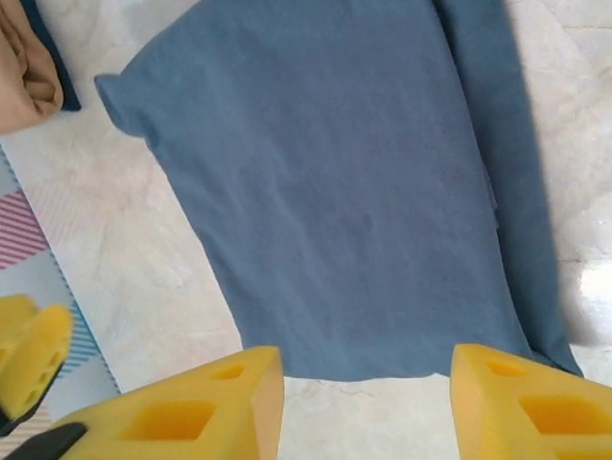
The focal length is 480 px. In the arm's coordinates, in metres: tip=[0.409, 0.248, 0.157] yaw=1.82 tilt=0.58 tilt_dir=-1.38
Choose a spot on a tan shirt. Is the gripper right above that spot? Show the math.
Tan shirt: pixel (9, 77)
Spot straight below the gripper: (549, 151)
Gap right in the image ≈ -0.395 m
Gap up in the image ≈ 0.000 m
Image right, in the arm's axes = (cos(yaw), sin(yaw)) = (cos(1.82), sin(1.82)) = (-0.247, 0.969)
Image up, in the arm's axes = (-sin(yaw), cos(yaw)) = (-0.969, -0.247)
Move = gap right · image right + gap up · image up = -0.395 · (-0.247, 0.969) + 0.000 · (-0.969, -0.247) = (0.098, -0.383) m
Target = tip + move = (0.409, 0.248) + (0.098, -0.383) = (0.507, -0.135) m
Length of the move = √(0.098² + (-0.383)²) = 0.395 m
Lined up (within 0.02 m)? 0.395 ≥ 0.02, so no
